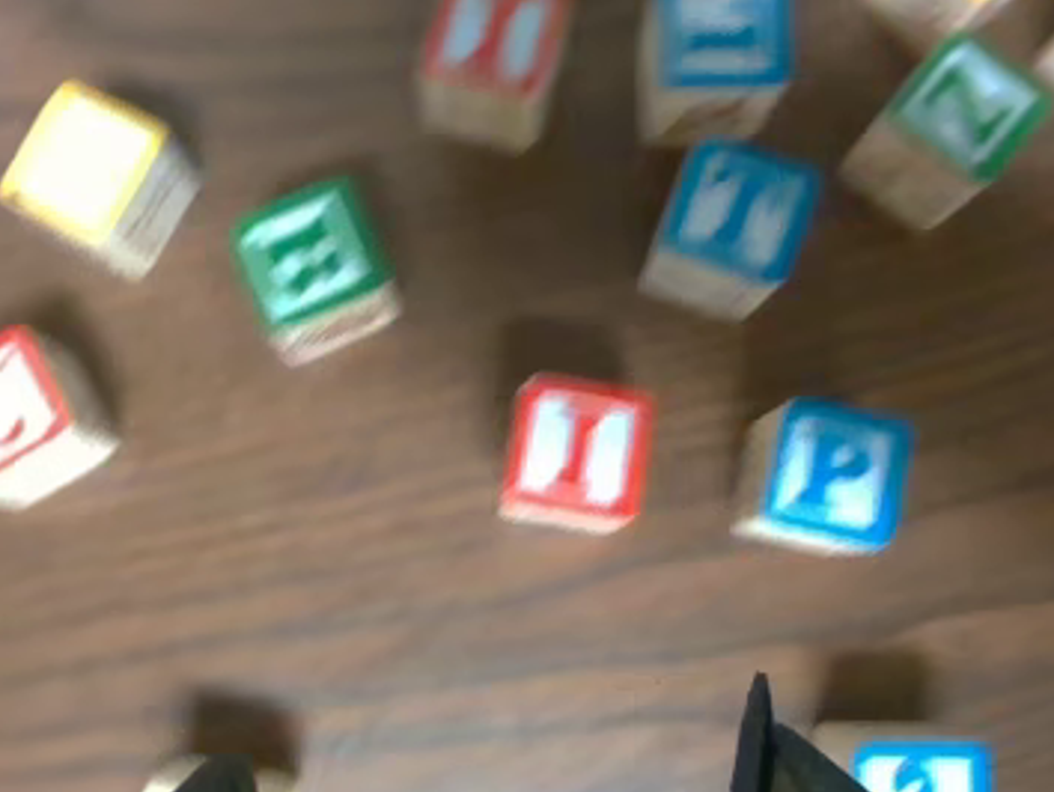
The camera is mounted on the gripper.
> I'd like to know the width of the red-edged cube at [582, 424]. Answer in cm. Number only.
3.2
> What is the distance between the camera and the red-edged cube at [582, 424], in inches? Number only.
8.8
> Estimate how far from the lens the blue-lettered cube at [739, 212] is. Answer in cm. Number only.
22.7
